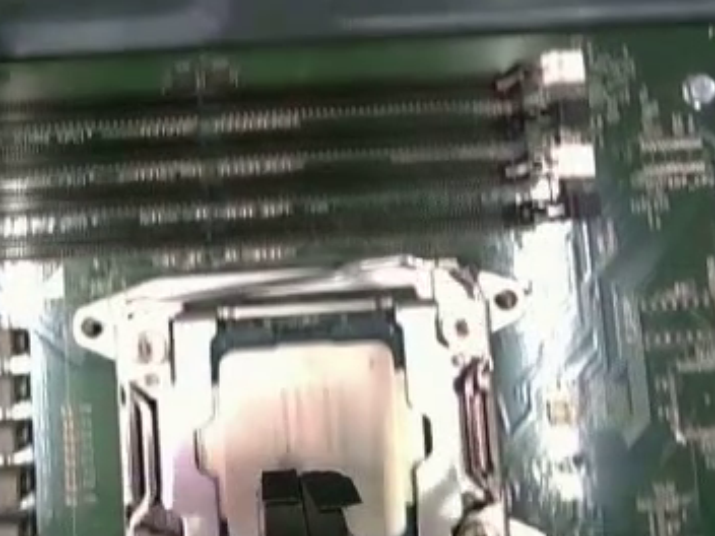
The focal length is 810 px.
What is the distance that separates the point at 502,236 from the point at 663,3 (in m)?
0.066

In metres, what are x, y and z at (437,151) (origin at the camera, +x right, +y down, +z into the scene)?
(0.018, -0.027, 0.189)

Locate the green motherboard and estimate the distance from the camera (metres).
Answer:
(701, 376), 0.200 metres

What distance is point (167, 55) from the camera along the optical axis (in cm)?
18.1

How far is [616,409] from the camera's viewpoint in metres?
0.196

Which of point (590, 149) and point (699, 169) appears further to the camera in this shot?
point (699, 169)

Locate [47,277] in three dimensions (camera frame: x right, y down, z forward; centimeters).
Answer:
(-7.0, 0.2, 17.6)

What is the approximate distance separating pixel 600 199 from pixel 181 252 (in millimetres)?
99

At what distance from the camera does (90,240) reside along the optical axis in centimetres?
17.7

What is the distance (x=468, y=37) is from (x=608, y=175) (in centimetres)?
4.6

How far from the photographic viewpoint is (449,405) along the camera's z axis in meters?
0.183

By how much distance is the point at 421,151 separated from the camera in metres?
0.189

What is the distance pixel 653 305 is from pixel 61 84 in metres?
0.146

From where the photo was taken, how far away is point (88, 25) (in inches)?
6.78

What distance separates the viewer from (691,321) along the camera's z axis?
200 millimetres

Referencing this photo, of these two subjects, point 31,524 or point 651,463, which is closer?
point 31,524

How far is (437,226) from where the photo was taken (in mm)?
189
